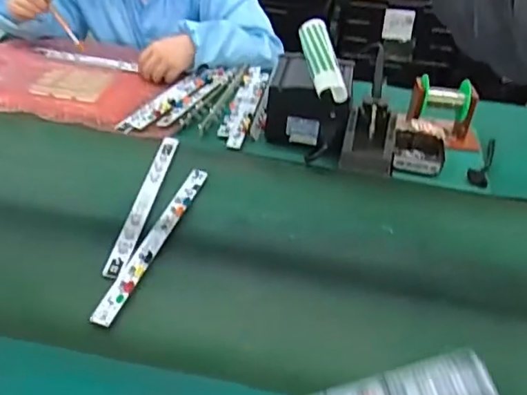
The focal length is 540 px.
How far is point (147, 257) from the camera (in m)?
0.664
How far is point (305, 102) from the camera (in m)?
0.821
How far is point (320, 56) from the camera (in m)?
0.858
